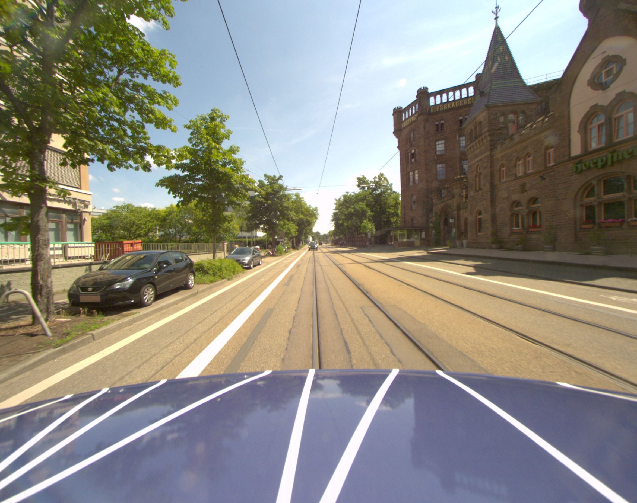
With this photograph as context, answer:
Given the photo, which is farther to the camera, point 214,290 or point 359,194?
point 359,194

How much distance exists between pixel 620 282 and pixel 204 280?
578 inches

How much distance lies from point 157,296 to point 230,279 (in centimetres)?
494

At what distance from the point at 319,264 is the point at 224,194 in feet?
26.8

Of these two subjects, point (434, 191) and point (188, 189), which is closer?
point (188, 189)

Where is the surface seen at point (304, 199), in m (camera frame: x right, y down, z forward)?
(-3.46, -12.30, 58.57)

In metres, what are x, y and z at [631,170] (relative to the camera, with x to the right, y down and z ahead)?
(14.20, -3.70, 11.53)

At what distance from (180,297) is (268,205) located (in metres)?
22.1

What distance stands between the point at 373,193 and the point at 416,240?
120 ft

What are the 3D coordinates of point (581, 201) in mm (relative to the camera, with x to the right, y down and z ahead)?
(14454, -2766, 13938)

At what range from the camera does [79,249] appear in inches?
368

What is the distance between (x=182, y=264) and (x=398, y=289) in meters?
7.33

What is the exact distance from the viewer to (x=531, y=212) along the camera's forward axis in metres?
17.6

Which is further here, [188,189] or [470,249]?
[470,249]

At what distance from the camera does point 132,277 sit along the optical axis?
6.29 meters

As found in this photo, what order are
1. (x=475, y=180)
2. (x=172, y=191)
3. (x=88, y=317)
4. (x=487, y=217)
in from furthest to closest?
(x=475, y=180), (x=487, y=217), (x=172, y=191), (x=88, y=317)

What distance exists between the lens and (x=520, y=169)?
1831 centimetres

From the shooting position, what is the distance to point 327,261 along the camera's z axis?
65.5 feet

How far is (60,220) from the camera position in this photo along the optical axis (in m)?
17.6

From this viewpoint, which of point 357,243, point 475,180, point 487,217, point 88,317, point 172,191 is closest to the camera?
point 88,317

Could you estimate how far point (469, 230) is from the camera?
24001 millimetres

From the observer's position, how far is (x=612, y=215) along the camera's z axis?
12.7 m

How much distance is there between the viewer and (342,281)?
992 centimetres
